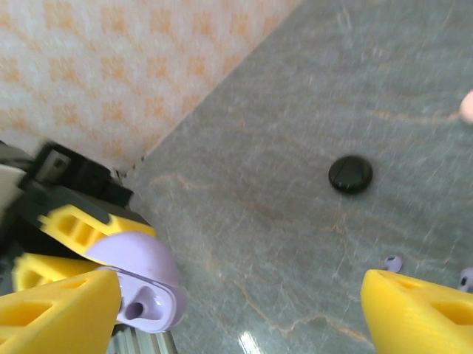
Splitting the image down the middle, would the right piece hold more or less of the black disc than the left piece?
more
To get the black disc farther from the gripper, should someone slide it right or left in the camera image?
right
